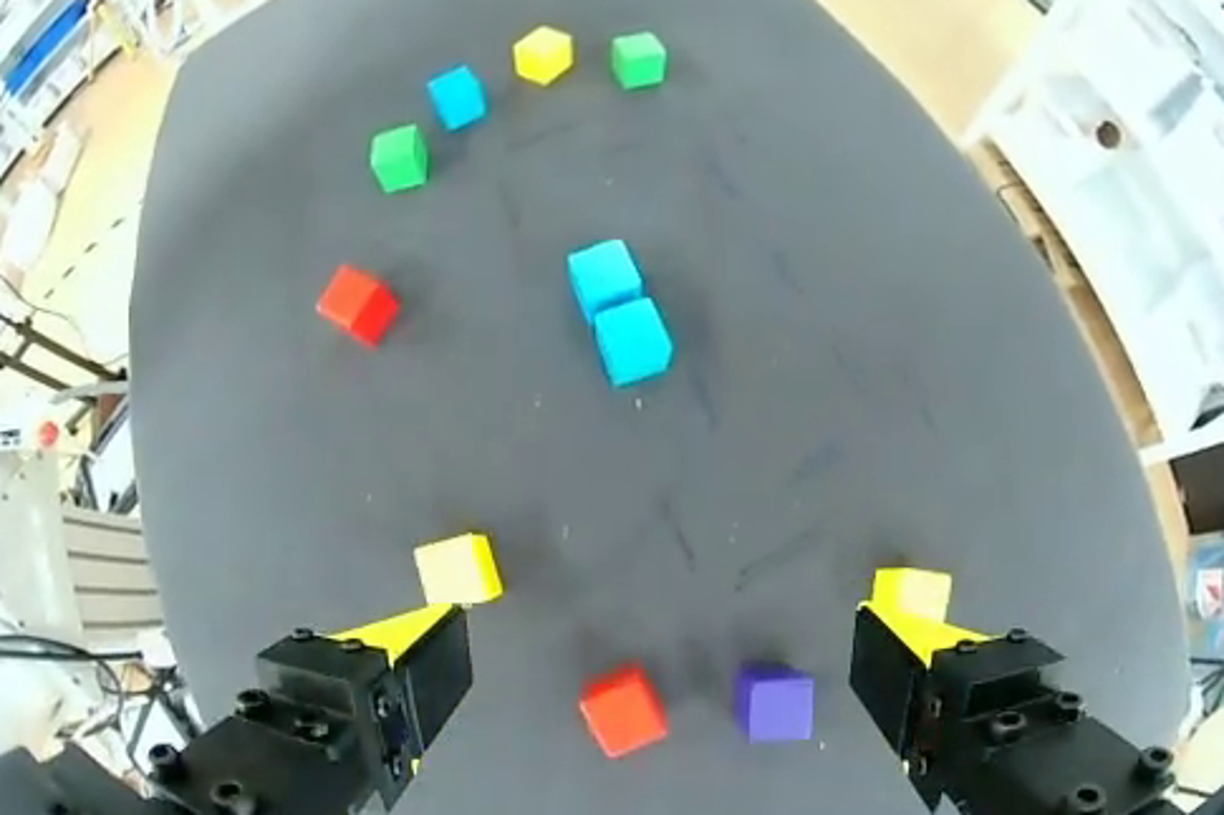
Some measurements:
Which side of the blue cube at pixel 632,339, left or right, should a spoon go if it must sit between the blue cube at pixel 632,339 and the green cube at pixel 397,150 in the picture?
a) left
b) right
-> a
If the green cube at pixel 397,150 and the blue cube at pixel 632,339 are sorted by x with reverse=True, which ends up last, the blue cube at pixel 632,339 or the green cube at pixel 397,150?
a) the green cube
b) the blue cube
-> a
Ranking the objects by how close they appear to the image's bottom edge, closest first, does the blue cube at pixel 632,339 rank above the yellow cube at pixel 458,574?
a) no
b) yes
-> a
